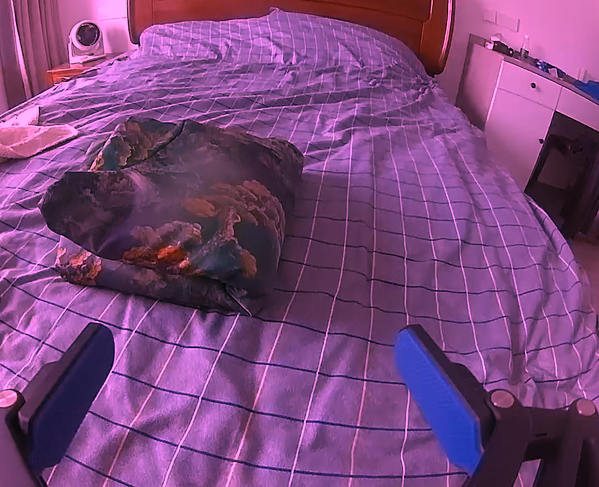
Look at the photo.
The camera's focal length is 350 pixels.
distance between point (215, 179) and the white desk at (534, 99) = 1706 millimetres
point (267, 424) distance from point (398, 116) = 922 millimetres
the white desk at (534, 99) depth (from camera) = 1310 millimetres
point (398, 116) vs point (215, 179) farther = Point (398, 116)
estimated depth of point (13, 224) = 396 millimetres
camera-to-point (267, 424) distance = 272 millimetres
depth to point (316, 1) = 1428 millimetres
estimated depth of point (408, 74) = 1322 millimetres
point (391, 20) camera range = 1453 millimetres
